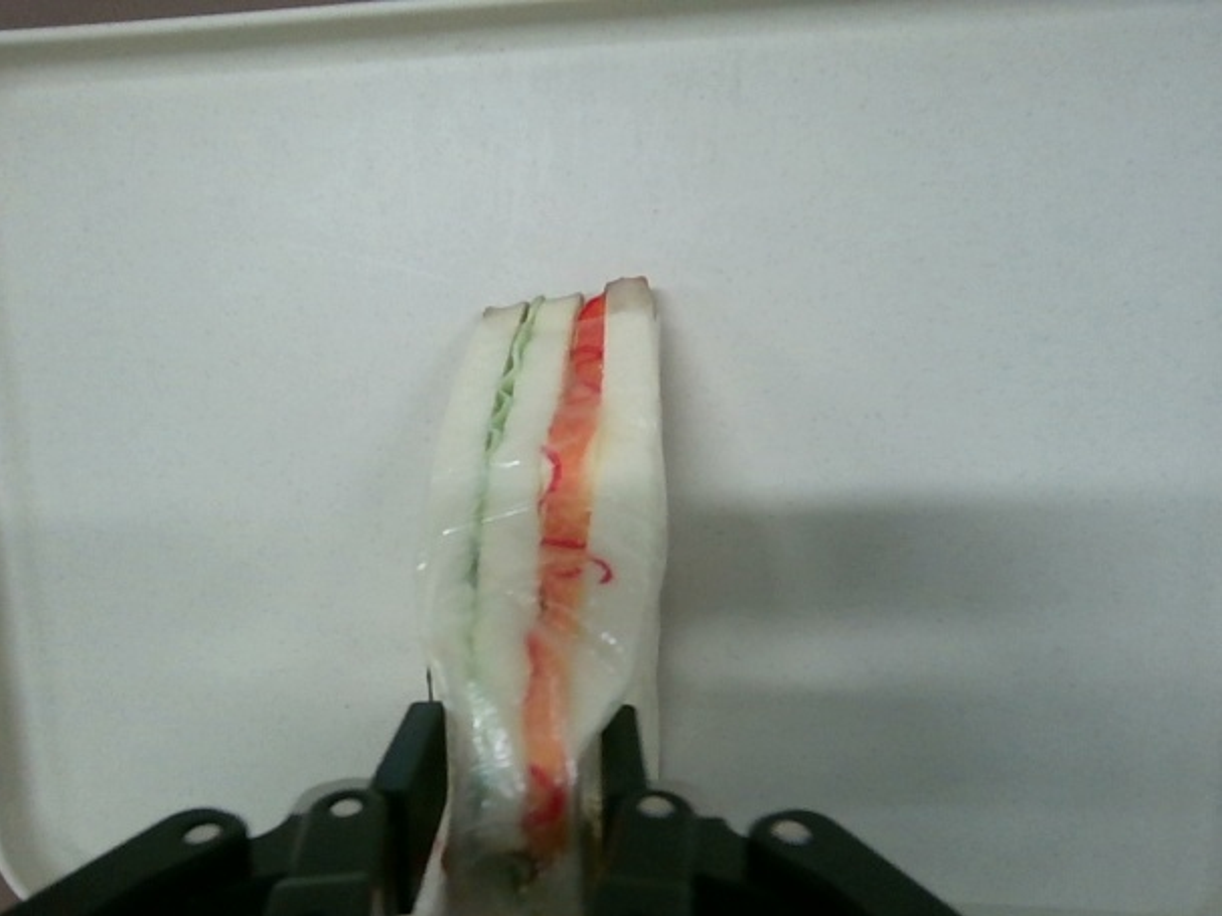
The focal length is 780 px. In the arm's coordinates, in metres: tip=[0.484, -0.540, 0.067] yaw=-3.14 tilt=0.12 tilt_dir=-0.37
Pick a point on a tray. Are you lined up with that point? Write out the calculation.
Tray: at (925, 226)
Going straight down, the gripper lands at: (525, 743)
Error right in the picture ≈ 0.094 m
Error up in the picture ≈ 0.114 m
Picture right, in the arm's axes = (cos(yaw), sin(yaw)) = (cos(-3.14), sin(-3.14)) = (-1.000, -0.002)
Picture up, in the arm's axes = (-sin(yaw), cos(yaw)) = (0.002, -1.000)
Move = error right × picture right + error up × picture up = 0.094 × (-1.000, -0.002) + 0.114 × (0.002, -1.000) = (-0.094, -0.114) m
Goal = tip + move = (0.484, -0.540) + (-0.094, -0.114) = (0.390, -0.654) m
Distance to move = √((-0.094)² + (-0.114)²) = 0.148 m
Lined up (within 0.02 m)? 0.148 ≥ 0.02, so no
